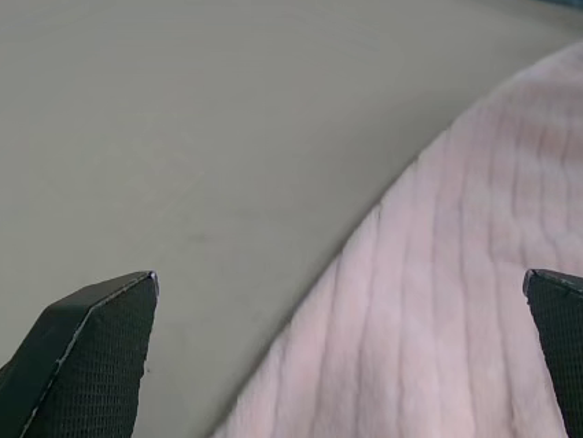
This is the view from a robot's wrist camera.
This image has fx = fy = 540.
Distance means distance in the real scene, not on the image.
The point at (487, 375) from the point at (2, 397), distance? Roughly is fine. 15 centimetres
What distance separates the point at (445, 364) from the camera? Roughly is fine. 18 centimetres
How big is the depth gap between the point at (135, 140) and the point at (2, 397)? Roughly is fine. 22 centimetres
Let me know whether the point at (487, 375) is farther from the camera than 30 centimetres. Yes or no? No
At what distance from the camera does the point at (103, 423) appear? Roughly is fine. 8 centimetres
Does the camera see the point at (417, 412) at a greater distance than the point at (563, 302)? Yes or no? Yes
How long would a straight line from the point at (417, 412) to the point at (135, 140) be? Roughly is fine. 20 centimetres
